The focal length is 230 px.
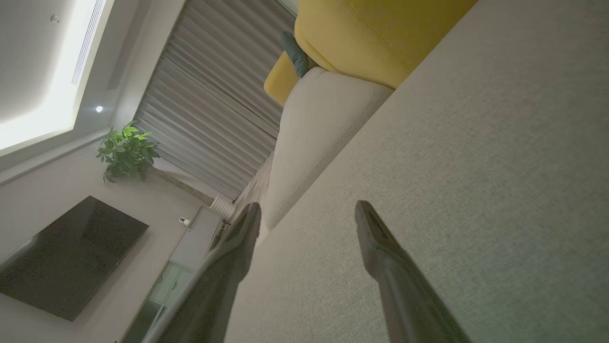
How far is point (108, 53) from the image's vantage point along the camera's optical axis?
278.8cm

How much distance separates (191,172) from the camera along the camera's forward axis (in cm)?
426.8

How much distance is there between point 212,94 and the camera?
3.63 m

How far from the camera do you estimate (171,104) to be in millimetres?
3672

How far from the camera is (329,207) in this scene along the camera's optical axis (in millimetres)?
341

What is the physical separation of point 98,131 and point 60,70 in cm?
121.5

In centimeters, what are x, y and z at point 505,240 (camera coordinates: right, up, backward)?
(12.6, -3.1, -14.3)

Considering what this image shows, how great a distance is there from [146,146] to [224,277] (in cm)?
382.0

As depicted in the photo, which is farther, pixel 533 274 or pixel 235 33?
pixel 235 33

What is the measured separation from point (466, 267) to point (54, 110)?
167.46 inches

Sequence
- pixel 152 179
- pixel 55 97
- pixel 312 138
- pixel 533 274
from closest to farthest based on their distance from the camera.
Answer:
pixel 533 274, pixel 312 138, pixel 55 97, pixel 152 179

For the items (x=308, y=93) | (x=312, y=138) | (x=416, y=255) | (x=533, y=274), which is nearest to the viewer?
(x=533, y=274)

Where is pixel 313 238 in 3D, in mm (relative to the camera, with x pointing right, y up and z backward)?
(12, -68, -329)

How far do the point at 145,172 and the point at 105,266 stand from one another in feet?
5.31

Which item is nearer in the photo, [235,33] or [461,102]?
[461,102]

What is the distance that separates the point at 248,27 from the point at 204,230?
285.3 cm

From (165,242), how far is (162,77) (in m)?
2.46

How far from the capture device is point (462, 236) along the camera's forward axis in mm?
166

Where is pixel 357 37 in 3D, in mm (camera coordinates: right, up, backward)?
(116, 341, -515)

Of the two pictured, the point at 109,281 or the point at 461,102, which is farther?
the point at 109,281

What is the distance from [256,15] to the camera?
124.69 inches

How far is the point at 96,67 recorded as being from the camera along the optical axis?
2.75 metres

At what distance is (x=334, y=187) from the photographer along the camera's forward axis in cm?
36.7
